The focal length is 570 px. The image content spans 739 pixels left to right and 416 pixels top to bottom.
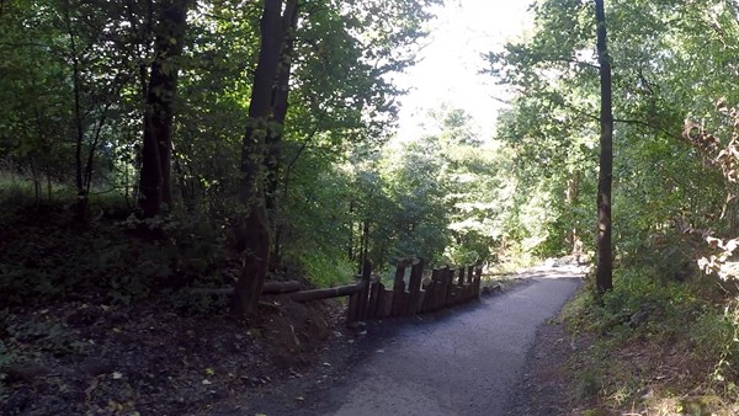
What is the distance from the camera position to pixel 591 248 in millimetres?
22766

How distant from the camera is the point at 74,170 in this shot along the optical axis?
8.50 m

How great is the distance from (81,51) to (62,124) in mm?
1051

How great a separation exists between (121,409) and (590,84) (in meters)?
12.7

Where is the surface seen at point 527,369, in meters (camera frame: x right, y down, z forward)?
(2.49, 2.55, 8.91)

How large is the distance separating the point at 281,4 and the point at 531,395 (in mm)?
6099

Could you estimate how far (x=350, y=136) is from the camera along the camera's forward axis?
10.9 m

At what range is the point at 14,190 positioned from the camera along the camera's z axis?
8367 millimetres

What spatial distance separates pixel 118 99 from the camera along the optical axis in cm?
792

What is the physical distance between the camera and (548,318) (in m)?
14.1

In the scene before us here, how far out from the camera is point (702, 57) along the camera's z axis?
48.8 feet

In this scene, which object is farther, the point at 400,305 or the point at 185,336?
the point at 400,305

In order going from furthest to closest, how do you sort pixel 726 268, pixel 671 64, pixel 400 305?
pixel 671 64, pixel 400 305, pixel 726 268

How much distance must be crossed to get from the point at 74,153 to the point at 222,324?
3.45 m

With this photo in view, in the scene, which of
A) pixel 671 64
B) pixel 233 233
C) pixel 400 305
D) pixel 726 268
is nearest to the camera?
pixel 726 268

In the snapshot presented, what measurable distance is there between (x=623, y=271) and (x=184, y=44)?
1131 centimetres

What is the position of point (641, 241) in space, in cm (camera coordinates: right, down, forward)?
(579, 72, 1208)

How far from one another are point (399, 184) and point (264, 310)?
15313mm

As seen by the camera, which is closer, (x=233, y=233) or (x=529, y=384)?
(x=529, y=384)

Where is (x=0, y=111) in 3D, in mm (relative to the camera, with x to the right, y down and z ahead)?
(-4623, -1212, 7094)

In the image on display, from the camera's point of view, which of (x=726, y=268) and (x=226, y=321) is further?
(x=226, y=321)

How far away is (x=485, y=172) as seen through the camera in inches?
1379

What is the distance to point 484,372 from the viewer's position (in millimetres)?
8562
